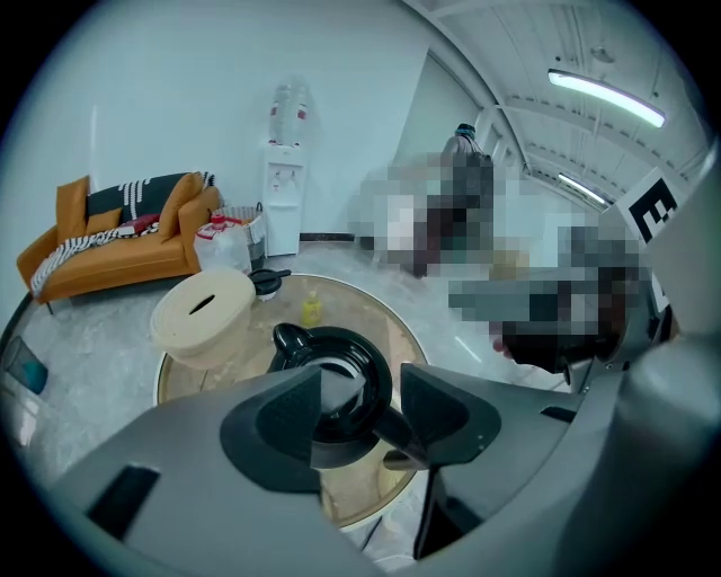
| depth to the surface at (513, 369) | 1.135 m |
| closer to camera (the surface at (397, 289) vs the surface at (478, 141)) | the surface at (397, 289) |
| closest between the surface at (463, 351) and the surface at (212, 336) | the surface at (212, 336) |
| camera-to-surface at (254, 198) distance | 1.240 m |
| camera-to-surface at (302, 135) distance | 1.013 m |
